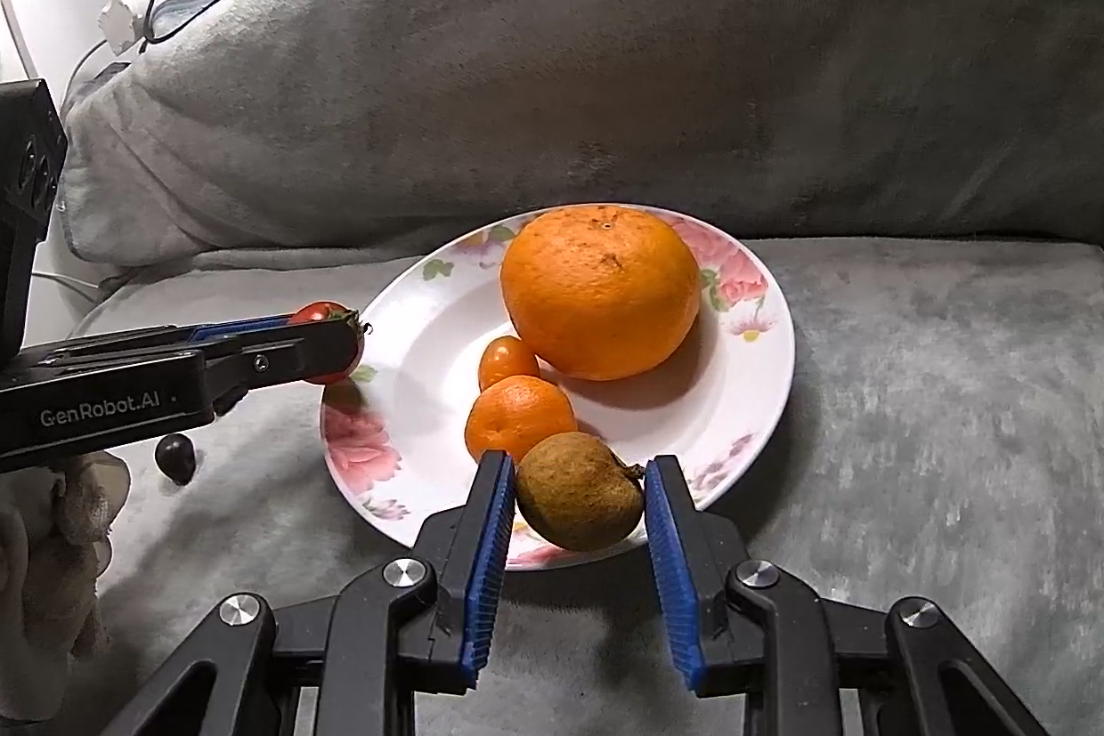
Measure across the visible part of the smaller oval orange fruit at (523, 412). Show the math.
Real size ~ 3.7 cm
Edges: (466, 445), (562, 391)
Size in pixels = sqrt((562 - 466)**2 + (445 - 391)**2) = 110 px
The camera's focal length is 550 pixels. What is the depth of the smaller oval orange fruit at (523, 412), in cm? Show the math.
Distance from the camera = focal length * real size / size in pixels = 550 * 3.7 / 110 = 18.5 cm
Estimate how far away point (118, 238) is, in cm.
38.1
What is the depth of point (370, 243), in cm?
34.9
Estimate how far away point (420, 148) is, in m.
0.267
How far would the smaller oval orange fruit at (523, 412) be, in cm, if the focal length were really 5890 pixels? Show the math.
Distance from the camera = focal length * real size / size in pixels = 5890 * 3.7 / 110 = 198.1 cm
